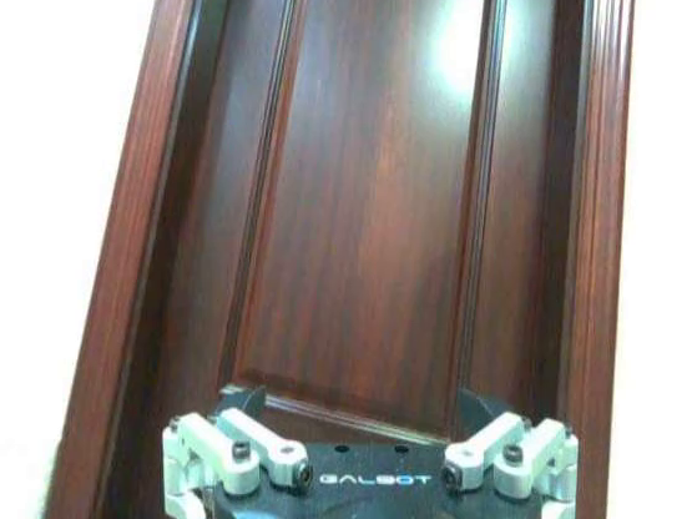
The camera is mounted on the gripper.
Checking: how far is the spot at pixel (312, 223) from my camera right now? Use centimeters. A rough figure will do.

74 cm.

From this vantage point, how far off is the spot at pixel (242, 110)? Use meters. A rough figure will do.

0.76 m.

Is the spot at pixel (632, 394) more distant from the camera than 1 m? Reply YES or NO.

NO.

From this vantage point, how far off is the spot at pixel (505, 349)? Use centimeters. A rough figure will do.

71 cm.

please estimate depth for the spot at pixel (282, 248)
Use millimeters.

731 mm.

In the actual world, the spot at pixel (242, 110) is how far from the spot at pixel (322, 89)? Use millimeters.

152 mm.

